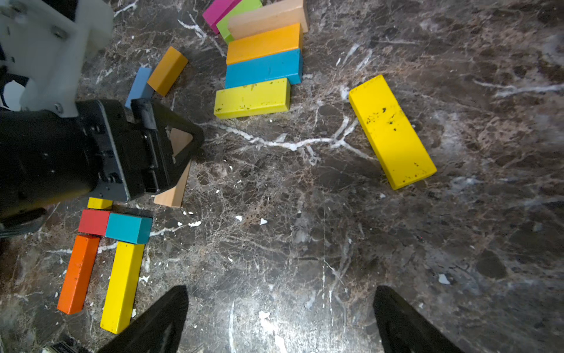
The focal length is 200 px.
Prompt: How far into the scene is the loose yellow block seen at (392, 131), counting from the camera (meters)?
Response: In camera coordinates, the loose yellow block seen at (392, 131) has a depth of 0.162 meters.

